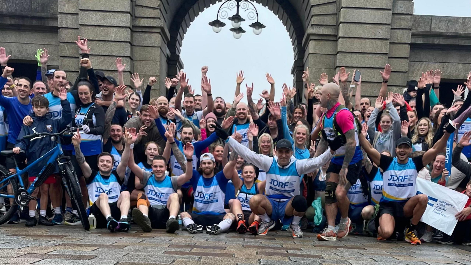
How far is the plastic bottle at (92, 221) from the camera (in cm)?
690.6
